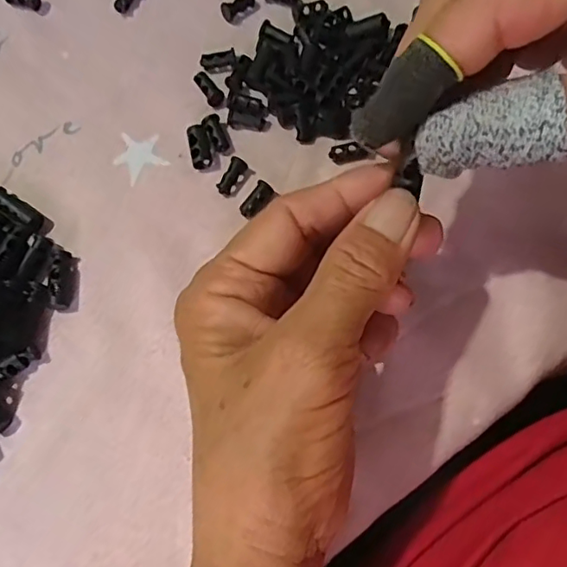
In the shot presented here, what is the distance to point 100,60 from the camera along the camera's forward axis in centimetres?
26.9

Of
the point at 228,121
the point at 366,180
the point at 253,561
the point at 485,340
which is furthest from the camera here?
the point at 228,121

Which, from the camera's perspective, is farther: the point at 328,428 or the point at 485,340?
the point at 485,340

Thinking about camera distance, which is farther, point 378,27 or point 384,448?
point 378,27

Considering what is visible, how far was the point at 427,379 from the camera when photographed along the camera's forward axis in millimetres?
224

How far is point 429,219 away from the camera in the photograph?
0.189 m

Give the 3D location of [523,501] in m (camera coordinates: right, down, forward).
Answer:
(0.092, 0.084, 0.212)

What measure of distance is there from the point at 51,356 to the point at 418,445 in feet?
0.504

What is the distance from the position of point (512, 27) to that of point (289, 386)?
0.110 meters

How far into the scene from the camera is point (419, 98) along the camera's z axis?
15.9 cm

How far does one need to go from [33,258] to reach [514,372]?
0.672 ft

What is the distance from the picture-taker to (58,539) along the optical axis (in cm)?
20.6

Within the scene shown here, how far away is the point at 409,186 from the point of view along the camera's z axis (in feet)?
0.576

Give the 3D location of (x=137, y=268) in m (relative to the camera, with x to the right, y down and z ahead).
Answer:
(-0.063, -0.006, 0.238)

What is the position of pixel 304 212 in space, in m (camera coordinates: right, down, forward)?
(0.007, -0.023, 0.184)

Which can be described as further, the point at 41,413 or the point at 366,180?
the point at 41,413

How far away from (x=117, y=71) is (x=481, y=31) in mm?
179

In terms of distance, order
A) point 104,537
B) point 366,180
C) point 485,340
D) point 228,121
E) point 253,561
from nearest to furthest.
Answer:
point 253,561 → point 366,180 → point 104,537 → point 485,340 → point 228,121

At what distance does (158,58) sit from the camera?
0.270m

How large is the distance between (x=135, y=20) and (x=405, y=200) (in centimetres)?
18.1

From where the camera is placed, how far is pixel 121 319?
230 millimetres

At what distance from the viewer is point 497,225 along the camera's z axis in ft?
0.792
